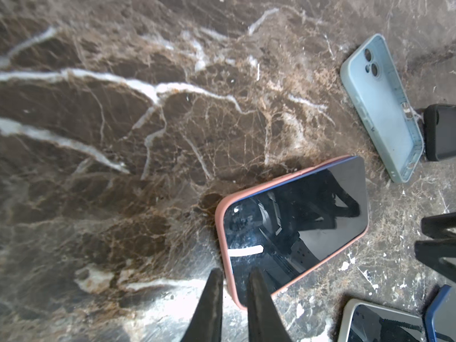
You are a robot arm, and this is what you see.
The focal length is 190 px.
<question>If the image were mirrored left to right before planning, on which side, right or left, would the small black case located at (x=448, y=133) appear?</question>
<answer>Left</answer>
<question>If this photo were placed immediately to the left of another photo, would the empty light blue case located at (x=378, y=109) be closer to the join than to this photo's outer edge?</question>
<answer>Yes</answer>
